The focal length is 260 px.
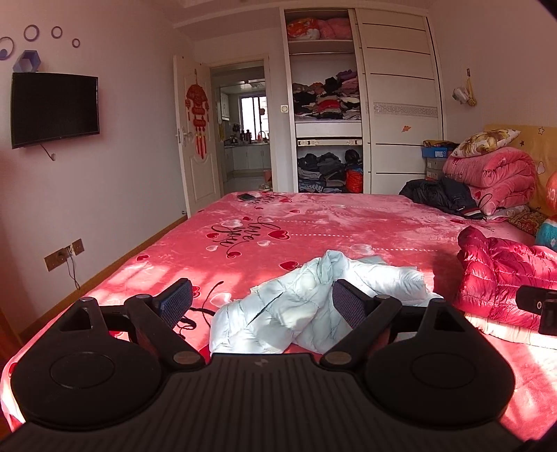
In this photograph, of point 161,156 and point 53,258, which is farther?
point 161,156

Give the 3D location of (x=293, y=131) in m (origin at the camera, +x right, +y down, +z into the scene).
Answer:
(0.242, -0.729, 1.995)

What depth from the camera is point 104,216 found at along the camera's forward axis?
5.148 ft

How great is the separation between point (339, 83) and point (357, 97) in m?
0.219

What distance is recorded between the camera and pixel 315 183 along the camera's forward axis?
7.003ft

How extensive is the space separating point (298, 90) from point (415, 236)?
1.989 m

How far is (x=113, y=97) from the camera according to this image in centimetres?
153.6

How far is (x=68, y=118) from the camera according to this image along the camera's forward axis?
1097 millimetres

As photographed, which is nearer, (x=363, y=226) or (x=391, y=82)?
(x=363, y=226)

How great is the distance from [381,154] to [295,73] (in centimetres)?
112.1

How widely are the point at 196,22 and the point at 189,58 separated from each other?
1.467 feet

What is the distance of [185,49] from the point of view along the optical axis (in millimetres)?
2338

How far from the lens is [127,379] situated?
0.158 ft

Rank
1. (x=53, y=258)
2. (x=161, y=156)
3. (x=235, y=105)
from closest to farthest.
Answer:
(x=53, y=258) < (x=161, y=156) < (x=235, y=105)

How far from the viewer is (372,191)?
1.991 meters

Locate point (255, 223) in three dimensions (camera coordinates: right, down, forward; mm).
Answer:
(-20, 3, 637)

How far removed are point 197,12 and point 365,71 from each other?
1.766 meters

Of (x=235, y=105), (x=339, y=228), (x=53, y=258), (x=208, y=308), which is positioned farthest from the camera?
(x=235, y=105)

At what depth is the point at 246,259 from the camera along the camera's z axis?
1.379 ft

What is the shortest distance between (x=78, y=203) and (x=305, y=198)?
1376 mm

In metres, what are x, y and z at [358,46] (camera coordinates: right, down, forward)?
(0.804, -1.486, 1.716)

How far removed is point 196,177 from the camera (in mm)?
2655

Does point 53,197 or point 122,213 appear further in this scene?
point 122,213
